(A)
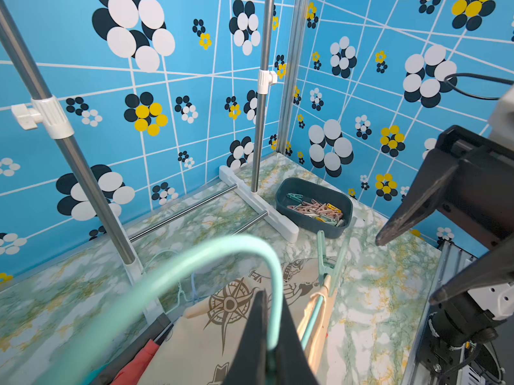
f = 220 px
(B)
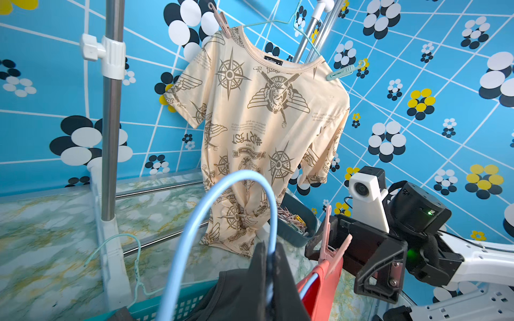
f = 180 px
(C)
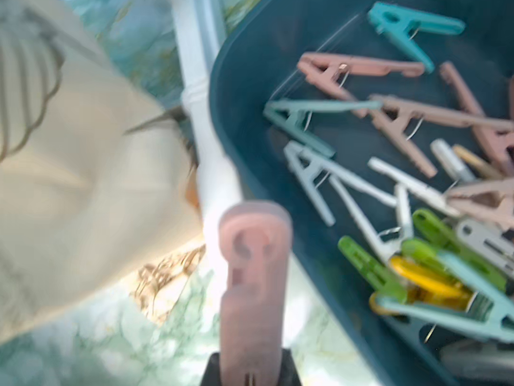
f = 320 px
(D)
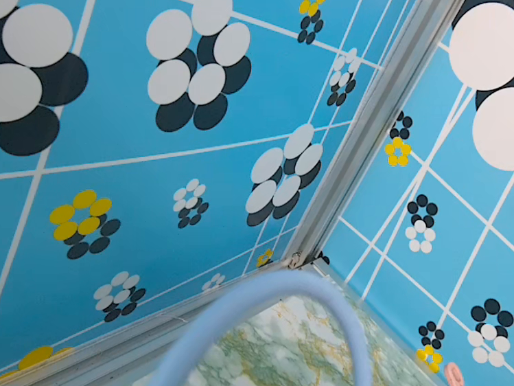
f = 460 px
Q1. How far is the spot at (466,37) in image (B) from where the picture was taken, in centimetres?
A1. 54.7 centimeters

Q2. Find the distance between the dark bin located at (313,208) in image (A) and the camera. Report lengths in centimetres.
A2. 76.0 centimeters

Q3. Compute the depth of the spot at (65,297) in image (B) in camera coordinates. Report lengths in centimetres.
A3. 32.2 centimeters

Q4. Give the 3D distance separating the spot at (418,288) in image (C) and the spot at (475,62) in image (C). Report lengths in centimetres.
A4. 13.0 centimeters

